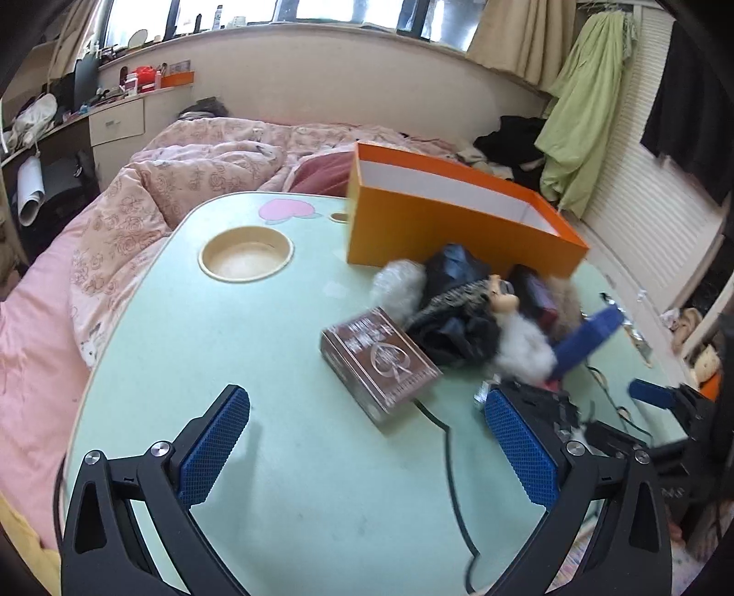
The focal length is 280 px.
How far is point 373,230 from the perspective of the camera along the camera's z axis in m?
0.199

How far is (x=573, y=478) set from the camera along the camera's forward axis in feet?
0.155

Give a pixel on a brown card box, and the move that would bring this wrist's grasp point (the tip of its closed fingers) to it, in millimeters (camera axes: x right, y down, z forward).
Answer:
[379,362], offset (7, -8, 7)

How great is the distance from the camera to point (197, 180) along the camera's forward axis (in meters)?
0.405

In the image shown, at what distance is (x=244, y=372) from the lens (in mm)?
140

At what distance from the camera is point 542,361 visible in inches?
5.85

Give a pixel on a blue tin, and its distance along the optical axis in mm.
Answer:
(587,339), 135 mm

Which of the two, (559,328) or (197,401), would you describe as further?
(559,328)

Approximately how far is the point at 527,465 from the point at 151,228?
1.628 ft

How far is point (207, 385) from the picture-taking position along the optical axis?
0.129 metres

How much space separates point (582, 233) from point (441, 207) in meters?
1.142

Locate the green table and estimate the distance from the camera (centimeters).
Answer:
(230, 344), 15.0 centimeters

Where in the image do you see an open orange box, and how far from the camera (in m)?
[459,225], 0.195 m

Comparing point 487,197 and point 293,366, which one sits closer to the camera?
point 293,366

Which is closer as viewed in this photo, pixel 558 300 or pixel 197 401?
pixel 197 401

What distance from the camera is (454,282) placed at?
6.39 inches

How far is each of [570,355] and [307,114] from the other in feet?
4.704

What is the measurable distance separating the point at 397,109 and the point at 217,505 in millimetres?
1487

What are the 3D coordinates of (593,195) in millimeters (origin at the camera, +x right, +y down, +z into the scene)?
(943, -465, 812)

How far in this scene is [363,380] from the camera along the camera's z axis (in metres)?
0.129

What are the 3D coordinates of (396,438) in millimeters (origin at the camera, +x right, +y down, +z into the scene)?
(15, 65, 130)
